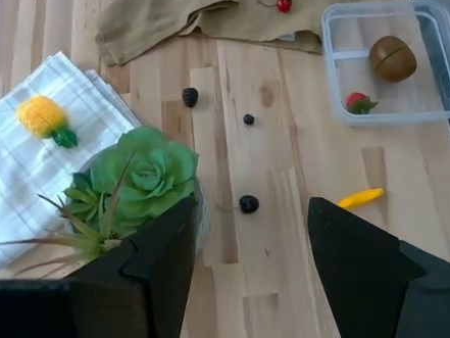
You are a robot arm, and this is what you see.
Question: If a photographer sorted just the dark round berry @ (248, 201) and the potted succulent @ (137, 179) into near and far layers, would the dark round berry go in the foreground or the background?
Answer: the background

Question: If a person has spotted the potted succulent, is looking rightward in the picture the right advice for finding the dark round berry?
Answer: yes

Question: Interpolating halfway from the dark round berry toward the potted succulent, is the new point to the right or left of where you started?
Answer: left

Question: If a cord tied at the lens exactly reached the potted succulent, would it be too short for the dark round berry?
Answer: yes

